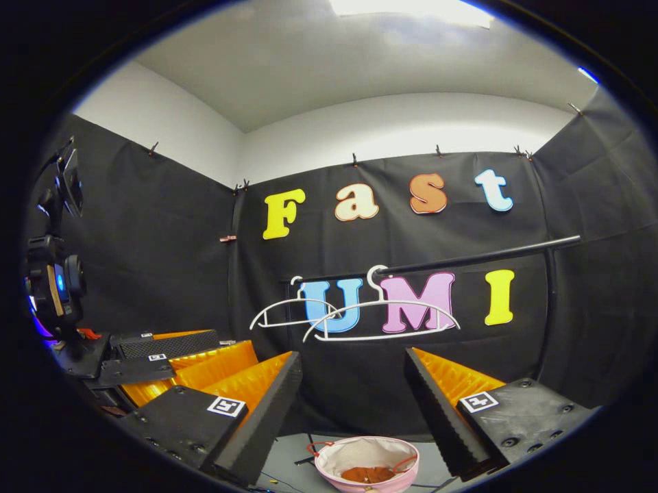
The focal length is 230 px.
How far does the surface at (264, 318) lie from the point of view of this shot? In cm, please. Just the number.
96.0
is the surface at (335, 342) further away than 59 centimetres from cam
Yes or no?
yes
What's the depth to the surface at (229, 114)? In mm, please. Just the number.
1533
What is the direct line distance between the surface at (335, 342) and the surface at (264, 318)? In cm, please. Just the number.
37.6
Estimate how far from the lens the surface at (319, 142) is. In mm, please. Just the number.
1318
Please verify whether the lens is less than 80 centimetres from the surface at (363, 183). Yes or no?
no
